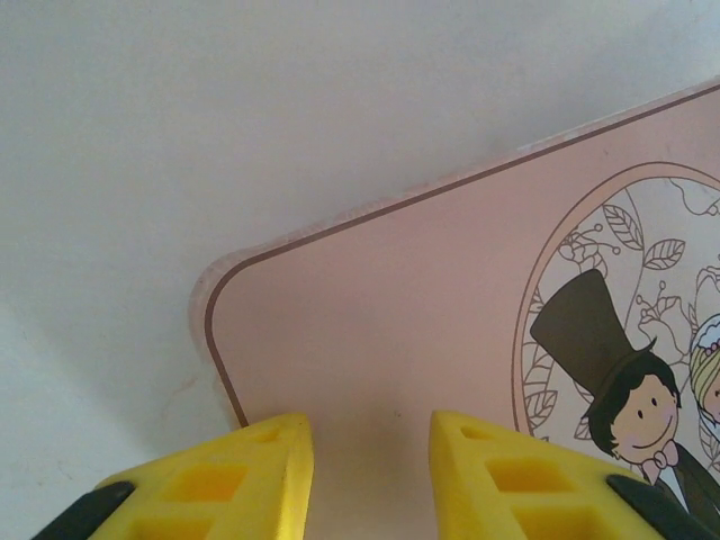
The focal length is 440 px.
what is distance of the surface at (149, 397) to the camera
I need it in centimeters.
16.5 centimeters.
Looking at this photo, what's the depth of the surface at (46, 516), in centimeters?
15.2 centimeters.
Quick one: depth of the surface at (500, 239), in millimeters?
110 millimeters.
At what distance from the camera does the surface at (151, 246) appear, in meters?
0.169 meters.
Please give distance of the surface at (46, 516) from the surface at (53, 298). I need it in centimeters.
7.6 centimeters.
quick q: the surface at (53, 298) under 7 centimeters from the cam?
No.
